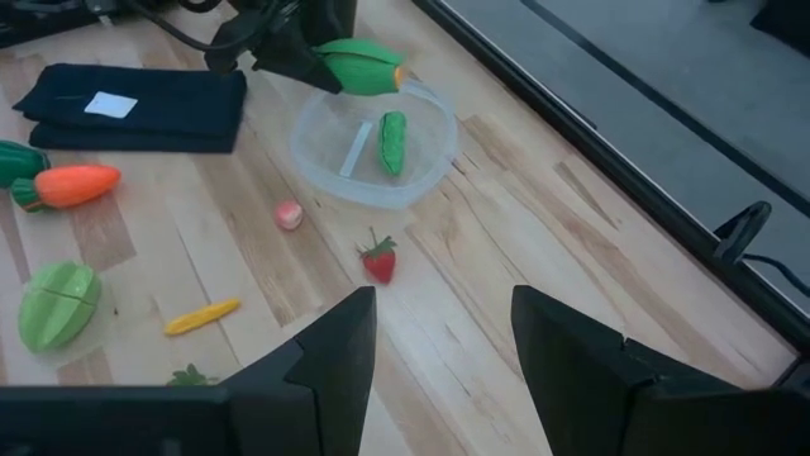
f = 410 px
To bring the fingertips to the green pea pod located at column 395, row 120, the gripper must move 2.3 cm to the left, 0.7 cm up and 39.3 cm forward.
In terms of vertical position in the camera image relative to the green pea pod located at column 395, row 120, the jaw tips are further down.
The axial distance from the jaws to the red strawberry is 26.5 cm.
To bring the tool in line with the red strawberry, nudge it left.
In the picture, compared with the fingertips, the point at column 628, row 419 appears lower.
